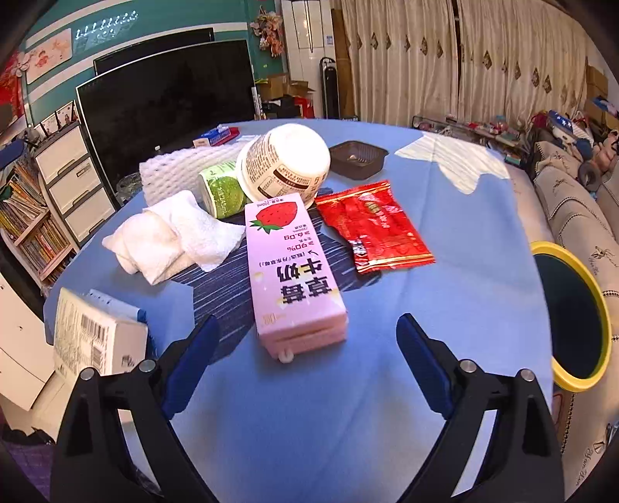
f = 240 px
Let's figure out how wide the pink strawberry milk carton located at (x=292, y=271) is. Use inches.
About 1.9 inches.
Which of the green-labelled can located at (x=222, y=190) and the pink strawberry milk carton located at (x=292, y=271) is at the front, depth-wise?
The pink strawberry milk carton.
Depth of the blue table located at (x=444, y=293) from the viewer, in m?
About 0.157 metres.
